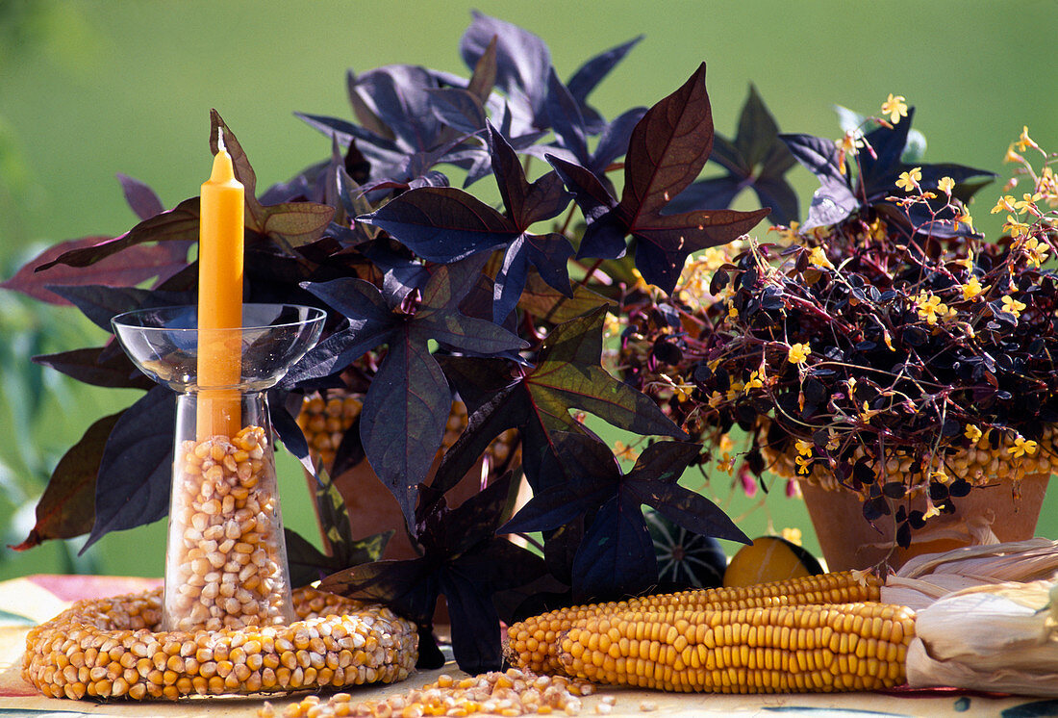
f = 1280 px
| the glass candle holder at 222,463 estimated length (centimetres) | 15.2 |
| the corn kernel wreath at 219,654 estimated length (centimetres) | 19.2 |
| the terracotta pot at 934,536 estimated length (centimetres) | 12.4 |
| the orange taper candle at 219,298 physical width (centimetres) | 2.1 |
